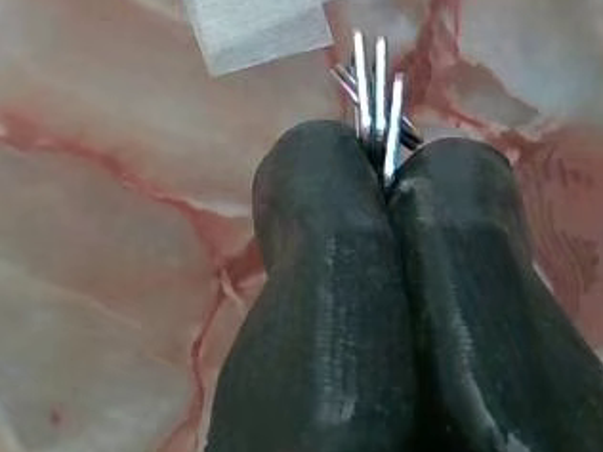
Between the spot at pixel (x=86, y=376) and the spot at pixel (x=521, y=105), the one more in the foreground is the spot at pixel (x=521, y=105).
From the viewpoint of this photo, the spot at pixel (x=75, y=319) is 24.2 centimetres away.
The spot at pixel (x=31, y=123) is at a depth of 21.7 centimetres.
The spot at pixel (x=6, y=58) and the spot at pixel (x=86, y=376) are 10.2 centimetres apart.
